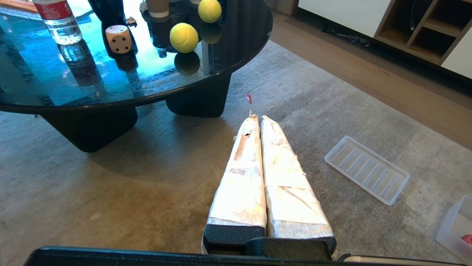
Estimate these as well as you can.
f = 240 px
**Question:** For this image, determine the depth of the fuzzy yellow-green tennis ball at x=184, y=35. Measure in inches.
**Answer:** Estimated at 21.1 in.

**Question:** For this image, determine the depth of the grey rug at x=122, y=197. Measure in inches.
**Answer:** Estimated at 30.9 in.

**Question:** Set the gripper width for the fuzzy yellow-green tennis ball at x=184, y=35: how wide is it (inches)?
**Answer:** Around 2.5 in across.

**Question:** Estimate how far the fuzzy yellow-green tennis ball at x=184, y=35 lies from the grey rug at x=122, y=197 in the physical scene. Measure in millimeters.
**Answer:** 559 mm or so.

